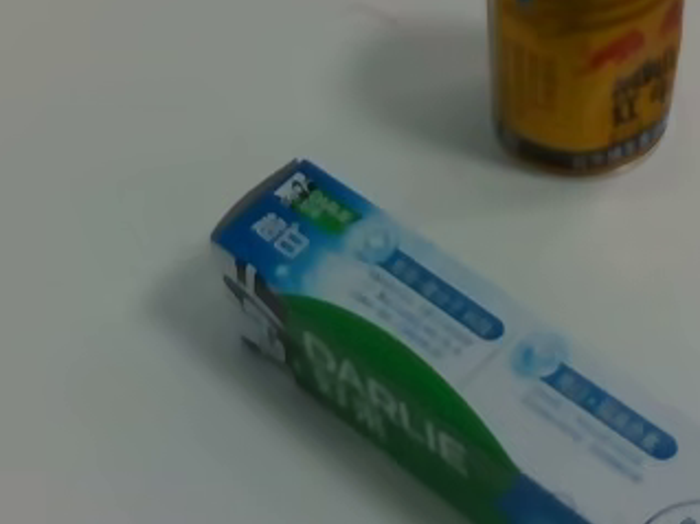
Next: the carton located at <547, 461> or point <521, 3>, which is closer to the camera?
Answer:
The carton located at <547, 461>
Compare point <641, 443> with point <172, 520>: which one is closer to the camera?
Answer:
Point <641, 443>
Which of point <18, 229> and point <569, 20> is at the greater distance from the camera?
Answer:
Point <18, 229>
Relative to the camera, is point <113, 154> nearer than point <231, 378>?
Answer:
No
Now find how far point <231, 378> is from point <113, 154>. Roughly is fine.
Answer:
~12 cm
